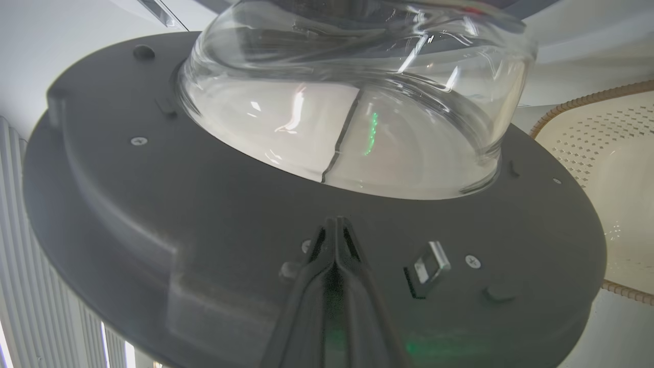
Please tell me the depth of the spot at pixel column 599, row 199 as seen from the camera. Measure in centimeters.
40.5 centimeters
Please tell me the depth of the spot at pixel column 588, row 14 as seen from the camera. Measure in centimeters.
24.3 centimeters
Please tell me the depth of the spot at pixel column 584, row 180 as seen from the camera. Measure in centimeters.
40.5 centimeters
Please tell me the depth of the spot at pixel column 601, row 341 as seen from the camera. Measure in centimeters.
39.0 centimeters
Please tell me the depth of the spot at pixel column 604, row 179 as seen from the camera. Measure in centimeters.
39.1 centimeters
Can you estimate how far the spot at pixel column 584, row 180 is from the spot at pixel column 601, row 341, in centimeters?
27.0 centimeters
